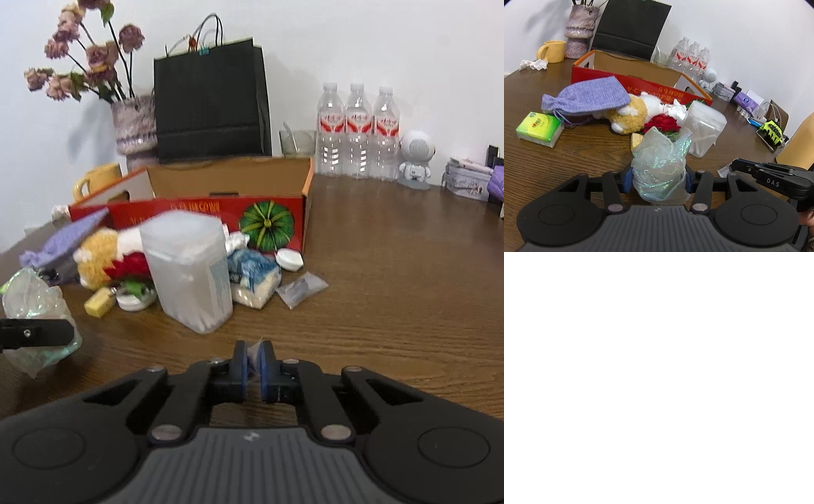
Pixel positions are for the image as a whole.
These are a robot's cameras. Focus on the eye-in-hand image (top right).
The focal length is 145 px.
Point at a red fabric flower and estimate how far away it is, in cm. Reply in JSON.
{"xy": [663, 123], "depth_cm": 22.5}
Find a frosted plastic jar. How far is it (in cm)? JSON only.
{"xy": [705, 127], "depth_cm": 22.1}
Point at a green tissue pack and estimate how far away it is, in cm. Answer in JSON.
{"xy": [540, 130], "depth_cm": 14.5}
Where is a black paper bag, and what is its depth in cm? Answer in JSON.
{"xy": [630, 29], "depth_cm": 46.2}
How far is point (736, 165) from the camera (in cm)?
23.0
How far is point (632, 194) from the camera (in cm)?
15.2
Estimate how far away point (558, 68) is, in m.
0.36
